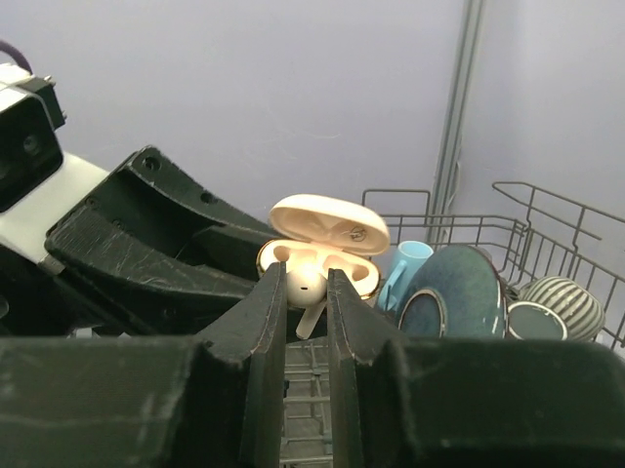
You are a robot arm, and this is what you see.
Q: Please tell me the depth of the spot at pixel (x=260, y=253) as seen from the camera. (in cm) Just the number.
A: 16.8
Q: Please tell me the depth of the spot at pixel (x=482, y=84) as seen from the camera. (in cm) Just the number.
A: 77.8
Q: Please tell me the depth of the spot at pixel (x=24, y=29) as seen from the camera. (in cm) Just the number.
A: 45.6
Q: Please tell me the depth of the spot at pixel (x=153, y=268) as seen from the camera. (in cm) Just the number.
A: 16.2
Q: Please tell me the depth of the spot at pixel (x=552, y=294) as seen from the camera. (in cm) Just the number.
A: 53.2
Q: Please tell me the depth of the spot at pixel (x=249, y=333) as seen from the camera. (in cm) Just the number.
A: 8.3
